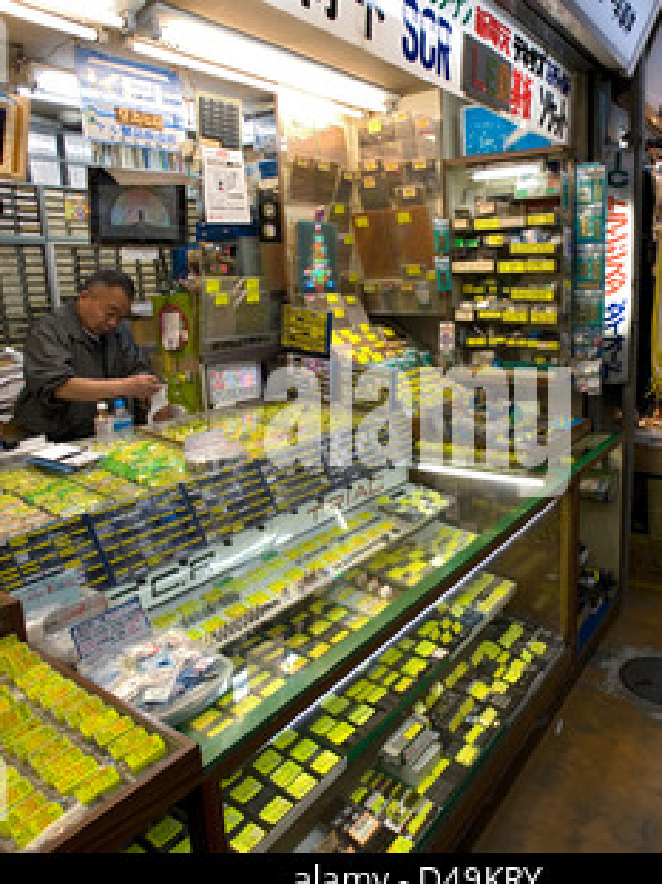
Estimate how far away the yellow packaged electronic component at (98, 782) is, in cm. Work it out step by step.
Endpoints: (78, 797), (117, 771)
Physical size ≈ 7.1 cm
Apparent size = √((117 - 78)² + (797 - 771)²) = 47 px
Focal length ≈ 690 px
Depth = focal length · physical size / apparent size = 690 · 7.1 / 47 = 104.2 cm
